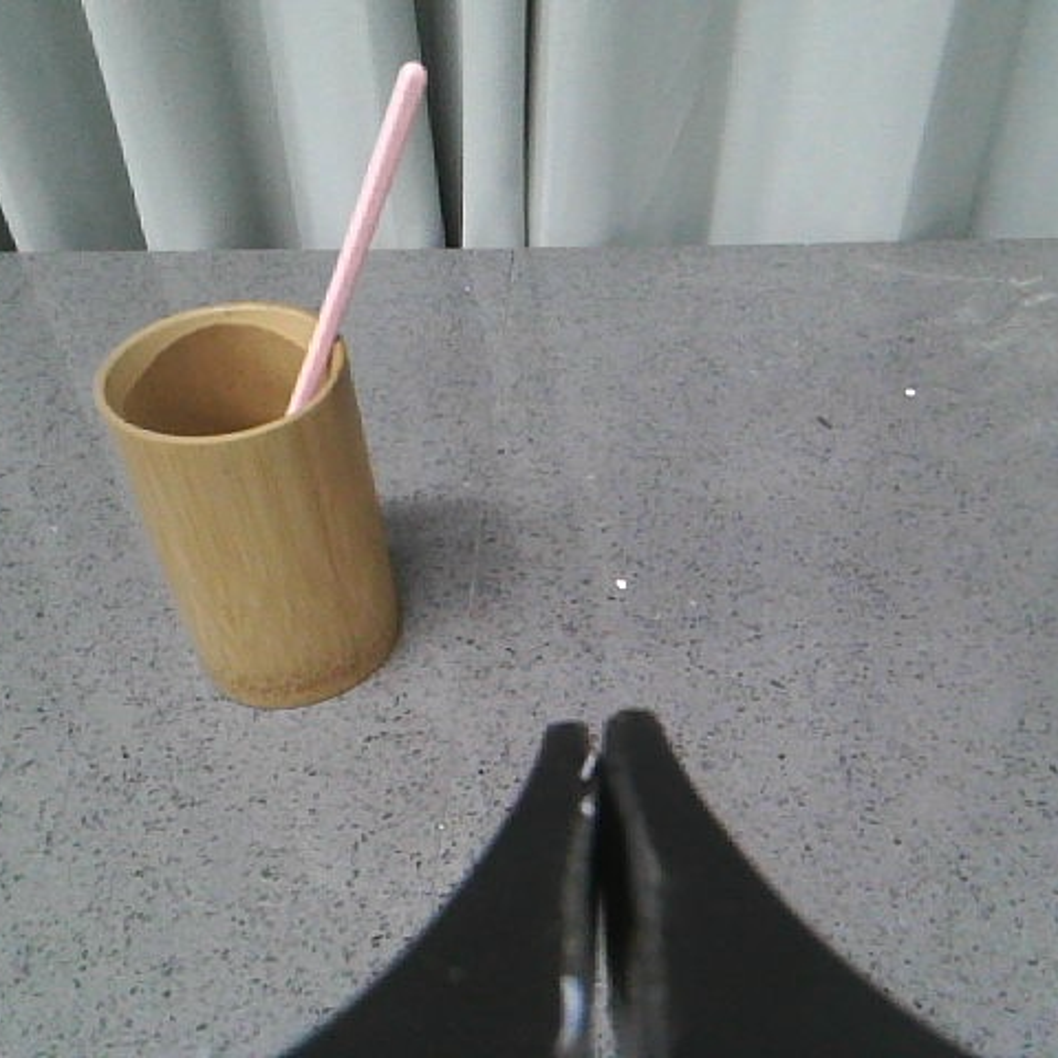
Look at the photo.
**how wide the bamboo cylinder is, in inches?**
2.9

